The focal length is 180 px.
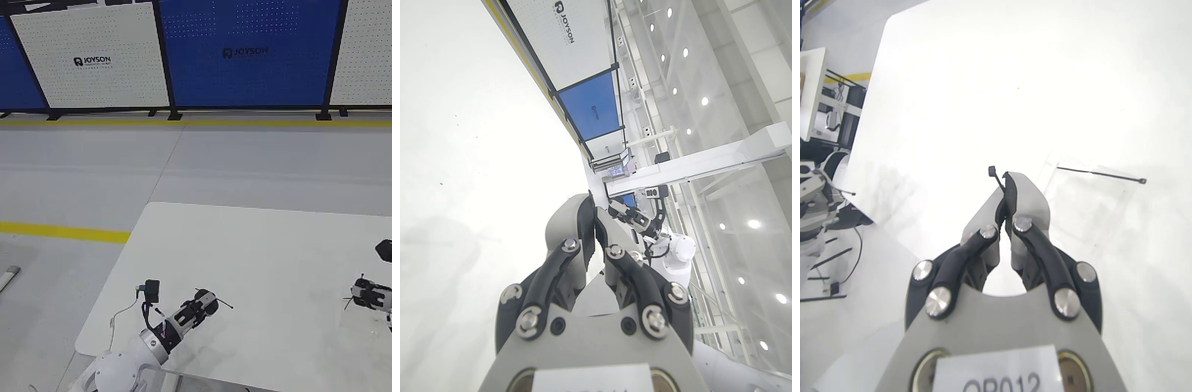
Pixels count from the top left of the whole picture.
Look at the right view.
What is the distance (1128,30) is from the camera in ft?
0.586

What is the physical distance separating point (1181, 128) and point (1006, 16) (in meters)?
0.319

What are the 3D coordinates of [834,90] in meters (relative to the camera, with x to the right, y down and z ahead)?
(-1.987, -1.304, 2.128)

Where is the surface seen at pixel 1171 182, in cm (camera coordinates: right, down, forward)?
(18.3, -1.4, 15.9)

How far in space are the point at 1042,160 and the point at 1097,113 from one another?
0.089 meters

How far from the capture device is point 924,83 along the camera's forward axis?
1.260 feet

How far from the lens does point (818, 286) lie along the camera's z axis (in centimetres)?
249.2

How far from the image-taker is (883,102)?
18.81 inches

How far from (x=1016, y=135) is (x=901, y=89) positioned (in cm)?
37.1

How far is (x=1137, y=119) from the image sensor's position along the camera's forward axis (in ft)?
0.575

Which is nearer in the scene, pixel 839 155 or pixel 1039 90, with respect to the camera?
pixel 1039 90

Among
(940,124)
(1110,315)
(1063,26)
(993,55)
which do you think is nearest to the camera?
(1110,315)

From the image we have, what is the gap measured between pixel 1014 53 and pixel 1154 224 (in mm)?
314

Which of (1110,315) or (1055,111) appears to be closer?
(1110,315)

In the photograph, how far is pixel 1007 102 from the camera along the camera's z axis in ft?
0.877

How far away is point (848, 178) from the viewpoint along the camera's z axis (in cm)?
56.3

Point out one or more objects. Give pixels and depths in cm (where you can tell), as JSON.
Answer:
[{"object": "thin black plastic zip tie", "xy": [995, 176]}, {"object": "white table", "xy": [1065, 93], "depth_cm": 21.8}]

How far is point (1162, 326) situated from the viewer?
0.160m
